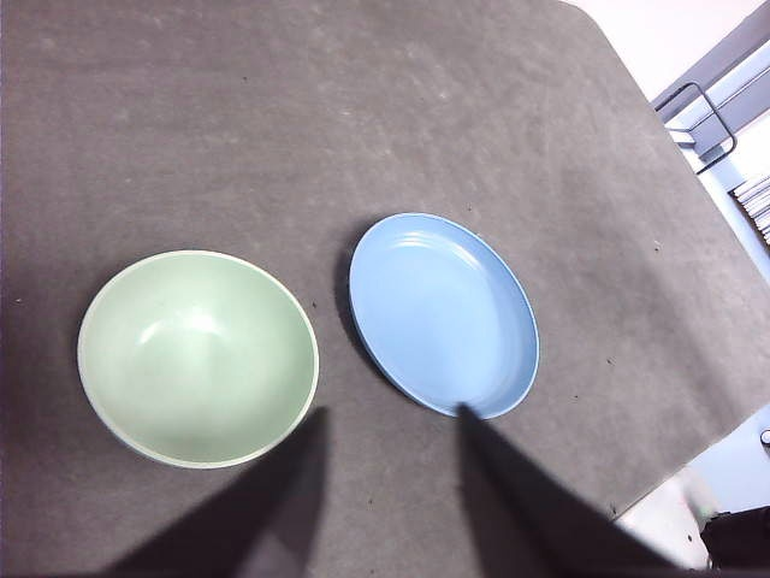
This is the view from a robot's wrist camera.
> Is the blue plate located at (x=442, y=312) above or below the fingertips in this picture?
Above
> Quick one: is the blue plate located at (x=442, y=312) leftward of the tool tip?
No
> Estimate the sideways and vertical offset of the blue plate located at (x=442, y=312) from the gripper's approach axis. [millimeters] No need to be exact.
Right: 43 mm / down: 124 mm
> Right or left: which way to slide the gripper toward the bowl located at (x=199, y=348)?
Left
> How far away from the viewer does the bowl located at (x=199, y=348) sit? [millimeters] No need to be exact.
371 mm
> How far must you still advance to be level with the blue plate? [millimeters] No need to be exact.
357 mm
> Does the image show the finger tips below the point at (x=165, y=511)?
No
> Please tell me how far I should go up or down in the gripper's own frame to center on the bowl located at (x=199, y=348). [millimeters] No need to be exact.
Down: 96 mm
